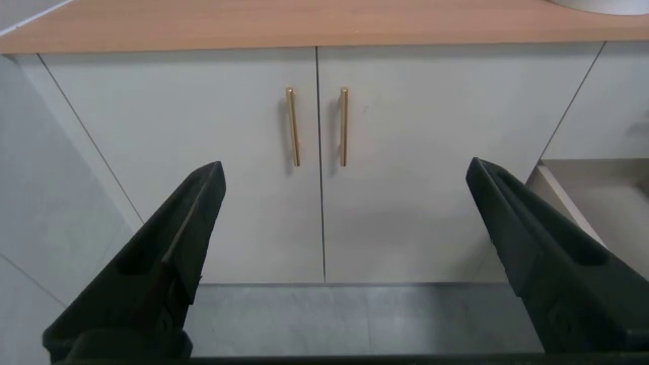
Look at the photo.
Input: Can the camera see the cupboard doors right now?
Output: Yep.
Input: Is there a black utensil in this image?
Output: Nope.
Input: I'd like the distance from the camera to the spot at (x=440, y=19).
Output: Approx. 47.2 centimeters.
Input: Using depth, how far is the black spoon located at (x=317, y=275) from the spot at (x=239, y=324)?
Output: No black spoon visible.
